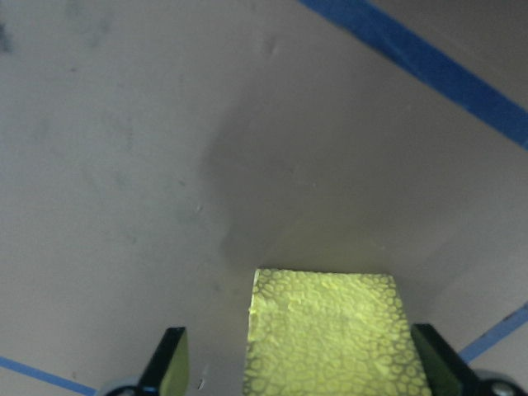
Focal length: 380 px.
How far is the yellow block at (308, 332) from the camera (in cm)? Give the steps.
True span ≈ 5.9 cm
Endpoints: (248, 332), (409, 332)
Apparent span = 409 − 248 = 161 px
Depth = focal length × true span / apparent span = 380 × 5.9 / 161 = 13.9 cm
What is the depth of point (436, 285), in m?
0.17
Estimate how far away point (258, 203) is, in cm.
14.8
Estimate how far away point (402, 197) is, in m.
0.14
